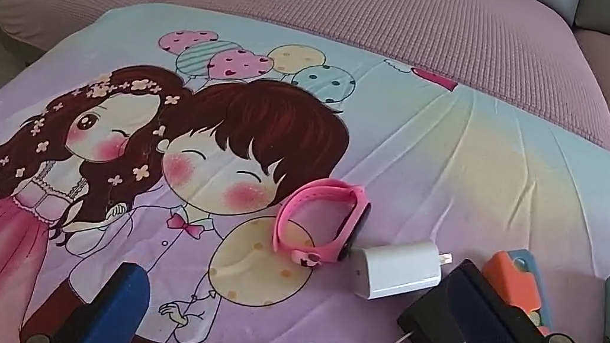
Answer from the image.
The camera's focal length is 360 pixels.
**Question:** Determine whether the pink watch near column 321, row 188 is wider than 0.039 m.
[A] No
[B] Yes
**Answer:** [B]

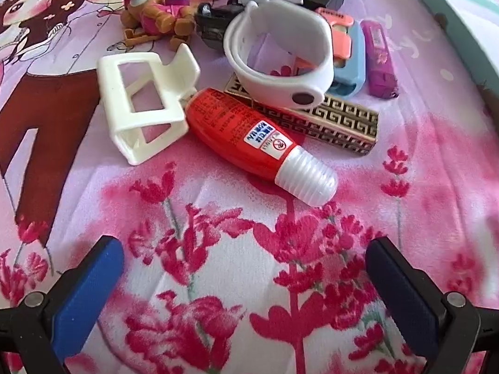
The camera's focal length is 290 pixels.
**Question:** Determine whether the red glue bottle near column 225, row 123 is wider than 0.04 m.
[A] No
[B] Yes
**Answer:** [A]

